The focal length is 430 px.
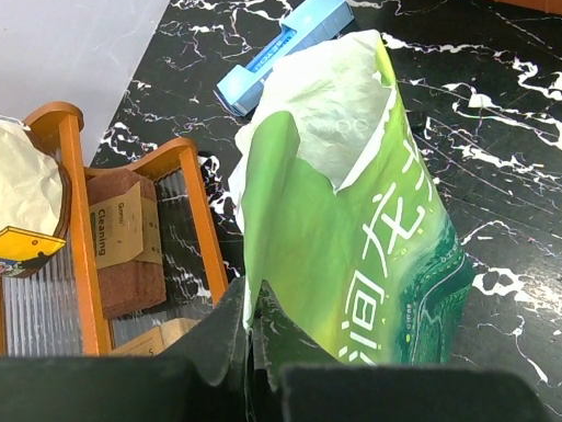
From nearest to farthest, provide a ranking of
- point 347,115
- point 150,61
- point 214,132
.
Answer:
1. point 347,115
2. point 214,132
3. point 150,61

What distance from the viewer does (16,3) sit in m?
0.457

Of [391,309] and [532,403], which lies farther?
[391,309]

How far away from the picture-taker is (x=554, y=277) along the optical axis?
336 millimetres

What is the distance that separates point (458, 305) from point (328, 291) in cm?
17.6

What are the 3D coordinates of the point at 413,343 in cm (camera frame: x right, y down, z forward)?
(7.9, 7.9, 25.5)

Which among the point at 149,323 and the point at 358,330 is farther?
the point at 149,323

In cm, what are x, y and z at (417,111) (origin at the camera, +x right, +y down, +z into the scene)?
(12.8, -9.3, 41.5)

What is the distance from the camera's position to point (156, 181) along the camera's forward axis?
0.531 metres

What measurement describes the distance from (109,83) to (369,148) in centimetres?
49.9

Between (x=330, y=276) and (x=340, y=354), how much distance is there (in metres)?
0.036

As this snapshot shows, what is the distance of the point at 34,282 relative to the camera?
0.371 meters

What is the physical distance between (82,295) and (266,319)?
0.276m

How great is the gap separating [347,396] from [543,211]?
0.379m

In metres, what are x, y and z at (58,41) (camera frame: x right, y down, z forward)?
(-0.269, -0.205, 0.509)

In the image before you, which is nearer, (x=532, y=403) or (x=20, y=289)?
(x=532, y=403)

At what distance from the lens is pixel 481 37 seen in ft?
1.340

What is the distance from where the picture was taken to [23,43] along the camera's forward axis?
0.477 m

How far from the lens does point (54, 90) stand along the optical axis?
524 millimetres

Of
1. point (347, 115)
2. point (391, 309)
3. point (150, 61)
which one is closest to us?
point (347, 115)

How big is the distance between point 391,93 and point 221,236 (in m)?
0.308

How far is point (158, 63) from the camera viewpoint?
59.2cm

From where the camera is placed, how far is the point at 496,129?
15.03 inches
